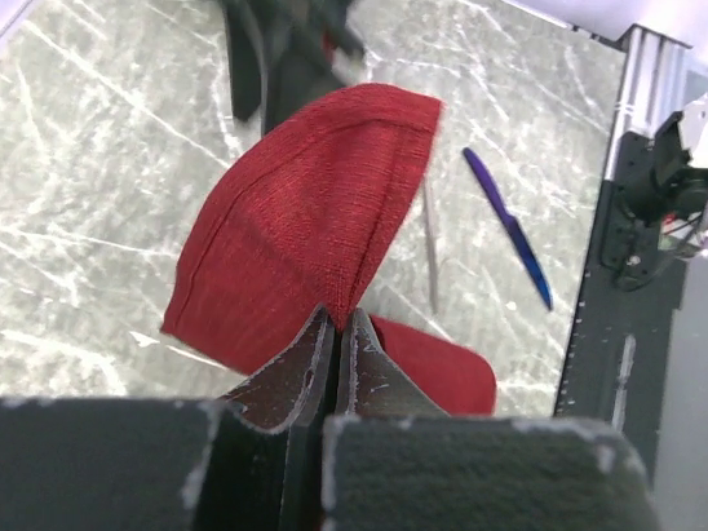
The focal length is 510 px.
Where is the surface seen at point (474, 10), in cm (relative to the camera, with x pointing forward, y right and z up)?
(68.1, 16.6, 34.9)

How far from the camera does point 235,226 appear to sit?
0.518ft

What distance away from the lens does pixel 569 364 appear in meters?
0.549

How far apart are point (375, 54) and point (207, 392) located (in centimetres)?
44.6

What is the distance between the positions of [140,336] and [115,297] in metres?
0.047

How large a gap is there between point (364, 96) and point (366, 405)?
85 millimetres

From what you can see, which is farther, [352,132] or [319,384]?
[352,132]

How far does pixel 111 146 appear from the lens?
0.545m

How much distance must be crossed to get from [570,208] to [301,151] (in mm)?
545

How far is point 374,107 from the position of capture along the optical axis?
0.131 m

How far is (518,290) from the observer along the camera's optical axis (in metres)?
0.567

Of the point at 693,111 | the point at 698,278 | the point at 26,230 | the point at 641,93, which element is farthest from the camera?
the point at 641,93

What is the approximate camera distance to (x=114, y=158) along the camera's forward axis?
54.1cm

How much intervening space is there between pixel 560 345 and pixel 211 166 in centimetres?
43.3

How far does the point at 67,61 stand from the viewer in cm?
56.7

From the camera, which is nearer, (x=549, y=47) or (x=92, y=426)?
(x=92, y=426)

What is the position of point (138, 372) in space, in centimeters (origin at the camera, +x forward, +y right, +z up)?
(48.2, -20.3, -10.1)

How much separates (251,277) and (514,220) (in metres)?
0.487

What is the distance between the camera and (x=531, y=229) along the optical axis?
0.593 meters

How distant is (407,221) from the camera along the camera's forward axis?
57.1 cm

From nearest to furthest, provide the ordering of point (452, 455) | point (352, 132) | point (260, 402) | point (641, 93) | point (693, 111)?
point (452, 455) → point (260, 402) → point (352, 132) → point (693, 111) → point (641, 93)

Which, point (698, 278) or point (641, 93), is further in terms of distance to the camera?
point (641, 93)

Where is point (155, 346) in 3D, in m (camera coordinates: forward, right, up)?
(0.491, -0.191, -0.078)
